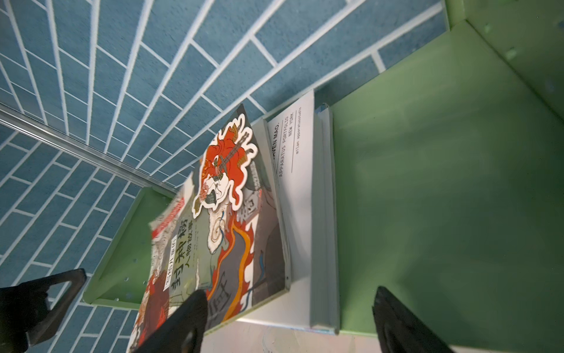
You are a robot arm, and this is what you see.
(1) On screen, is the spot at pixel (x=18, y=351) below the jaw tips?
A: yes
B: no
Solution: A
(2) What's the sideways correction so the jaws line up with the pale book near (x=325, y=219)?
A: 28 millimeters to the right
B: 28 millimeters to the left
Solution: A
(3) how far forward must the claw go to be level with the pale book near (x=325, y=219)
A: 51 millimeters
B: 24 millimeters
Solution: A
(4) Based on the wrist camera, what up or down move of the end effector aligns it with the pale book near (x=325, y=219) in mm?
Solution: 5 millimeters up.
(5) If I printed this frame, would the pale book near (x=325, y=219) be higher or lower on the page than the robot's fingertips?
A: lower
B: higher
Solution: B
